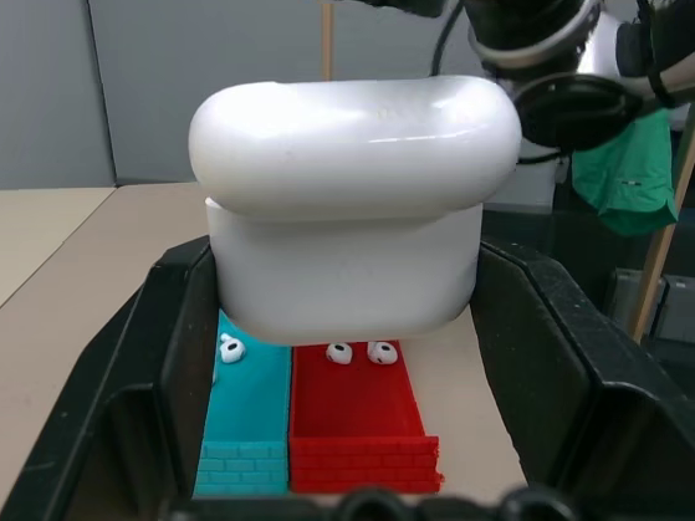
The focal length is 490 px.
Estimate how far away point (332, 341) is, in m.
0.094
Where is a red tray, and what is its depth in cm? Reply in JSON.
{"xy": [337, 445], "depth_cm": 23.4}
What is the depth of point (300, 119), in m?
0.073
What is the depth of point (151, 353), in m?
0.063
